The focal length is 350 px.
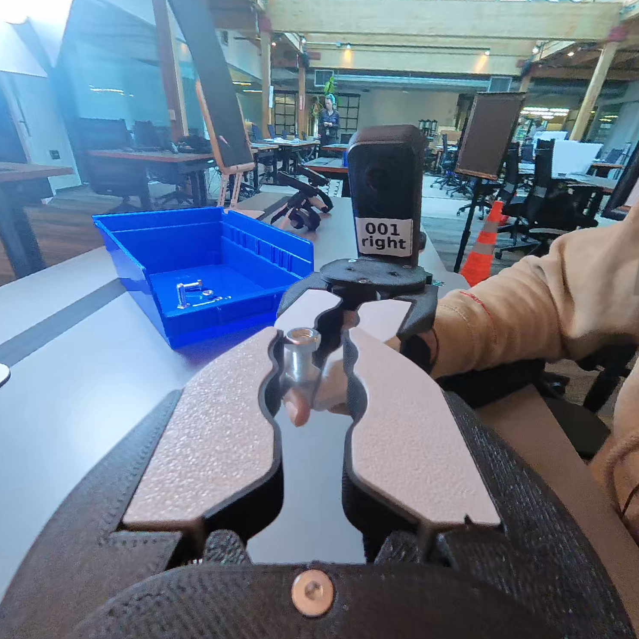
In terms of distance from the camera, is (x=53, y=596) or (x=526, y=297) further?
(x=526, y=297)

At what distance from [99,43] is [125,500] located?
7.100m

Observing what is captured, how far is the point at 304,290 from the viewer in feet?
0.747

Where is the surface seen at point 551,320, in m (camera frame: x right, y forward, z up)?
(0.230, 0.349, -0.003)

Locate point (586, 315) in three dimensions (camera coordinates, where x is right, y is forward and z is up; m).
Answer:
(0.252, 0.334, 0.002)

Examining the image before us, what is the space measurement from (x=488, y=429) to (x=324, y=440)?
22.9cm

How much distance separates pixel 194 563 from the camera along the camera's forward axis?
60mm

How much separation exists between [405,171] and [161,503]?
211 mm

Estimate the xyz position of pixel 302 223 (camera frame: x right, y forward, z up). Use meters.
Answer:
(-0.055, 1.091, 0.285)

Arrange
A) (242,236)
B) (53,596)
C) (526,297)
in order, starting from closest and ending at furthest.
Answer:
(53,596) → (526,297) → (242,236)

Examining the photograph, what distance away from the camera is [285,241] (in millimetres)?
515

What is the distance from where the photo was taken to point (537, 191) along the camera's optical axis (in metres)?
3.153

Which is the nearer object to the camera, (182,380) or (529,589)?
(529,589)

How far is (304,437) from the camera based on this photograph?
294mm

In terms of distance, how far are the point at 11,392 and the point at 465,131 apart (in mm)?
1973

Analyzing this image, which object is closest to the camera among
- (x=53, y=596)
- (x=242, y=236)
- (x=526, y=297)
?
(x=53, y=596)

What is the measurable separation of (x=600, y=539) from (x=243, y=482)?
0.286 meters

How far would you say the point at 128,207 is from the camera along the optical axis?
4.022m

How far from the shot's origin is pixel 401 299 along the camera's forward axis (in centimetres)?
21.0

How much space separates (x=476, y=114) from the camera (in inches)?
66.35

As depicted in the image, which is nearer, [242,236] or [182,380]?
[182,380]

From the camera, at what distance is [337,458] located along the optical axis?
276 millimetres

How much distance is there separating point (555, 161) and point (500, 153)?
9.225ft
